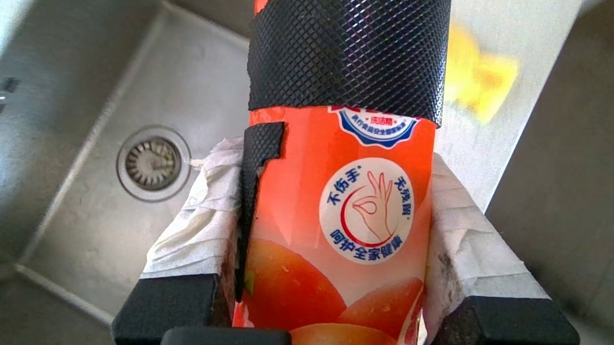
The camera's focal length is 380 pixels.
From the lens, pixel (153, 95) is about 0.584 metres away.
Between pixel (561, 165) and pixel (21, 206), the nearer to the camera turns out to be pixel (21, 206).
In the real scene, pixel (561, 165) and pixel (153, 95) are separated by 1.168 metres, point to point.
Taking pixel (270, 274) as the reference, pixel (137, 27) is farther away by 0.460 metres.
As far as I can tell, pixel (595, 209) is 1.149 metres from the camera.
The range from the camera to pixel (131, 149) is 0.575 metres.
